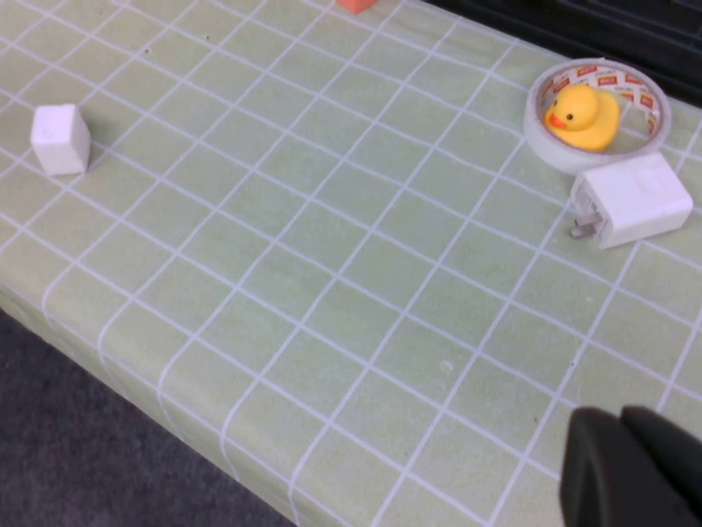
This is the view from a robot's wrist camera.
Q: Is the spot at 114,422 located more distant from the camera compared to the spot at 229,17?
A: Yes.
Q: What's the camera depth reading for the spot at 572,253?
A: Approx. 409 mm.
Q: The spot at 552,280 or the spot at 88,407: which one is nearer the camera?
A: The spot at 552,280.
